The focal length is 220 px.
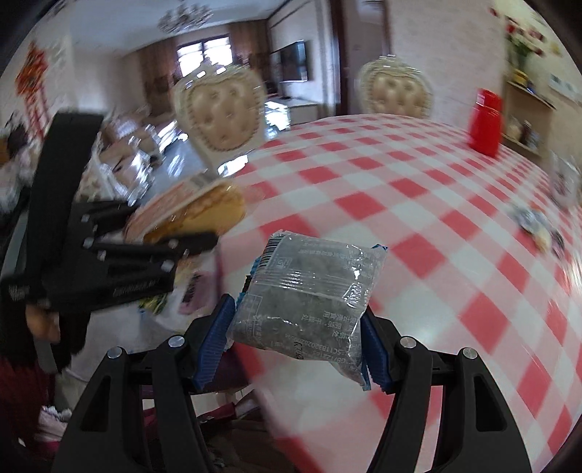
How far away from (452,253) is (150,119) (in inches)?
204.64

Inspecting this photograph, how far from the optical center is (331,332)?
8.8cm

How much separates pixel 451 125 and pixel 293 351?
1.224 metres

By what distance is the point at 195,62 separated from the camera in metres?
3.369

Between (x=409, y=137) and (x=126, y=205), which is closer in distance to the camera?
(x=126, y=205)

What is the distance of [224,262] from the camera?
0.245 metres

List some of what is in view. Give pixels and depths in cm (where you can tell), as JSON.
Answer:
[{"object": "bread packet", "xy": [204, 204], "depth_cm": 16.3}, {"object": "clear grey snack packet", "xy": [317, 277]}]

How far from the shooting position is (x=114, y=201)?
6.27 inches

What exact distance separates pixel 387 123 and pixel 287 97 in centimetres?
378.9

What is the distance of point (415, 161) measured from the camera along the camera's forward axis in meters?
0.424

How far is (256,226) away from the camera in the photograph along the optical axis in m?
0.287

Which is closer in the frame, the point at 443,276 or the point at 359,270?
the point at 359,270

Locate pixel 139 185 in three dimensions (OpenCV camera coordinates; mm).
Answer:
(-1599, -596, 1914)

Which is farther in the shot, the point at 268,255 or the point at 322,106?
the point at 322,106

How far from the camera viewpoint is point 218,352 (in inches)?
3.35

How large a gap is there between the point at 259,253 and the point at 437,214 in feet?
0.858

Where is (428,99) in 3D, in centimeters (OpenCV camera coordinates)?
(91.1, -94.6, 106.2)

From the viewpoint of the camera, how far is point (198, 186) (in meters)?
0.165
